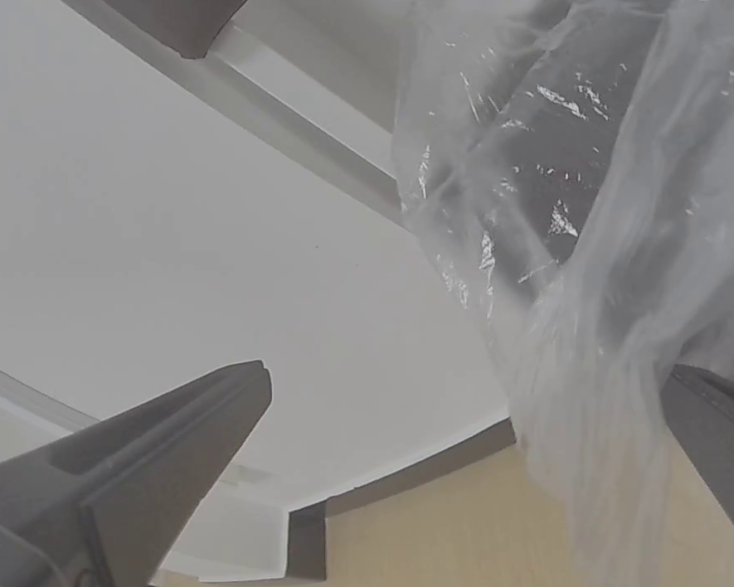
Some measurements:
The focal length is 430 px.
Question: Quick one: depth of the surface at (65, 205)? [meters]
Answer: The depth is 0.358 m.

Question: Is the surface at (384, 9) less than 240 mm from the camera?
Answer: nope

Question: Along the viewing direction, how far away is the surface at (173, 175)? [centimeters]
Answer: It's 32.2 cm away.

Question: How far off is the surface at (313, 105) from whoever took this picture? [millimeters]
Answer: That's 272 mm.

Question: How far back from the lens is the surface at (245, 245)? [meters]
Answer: About 0.376 m.

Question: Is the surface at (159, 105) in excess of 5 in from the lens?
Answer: yep

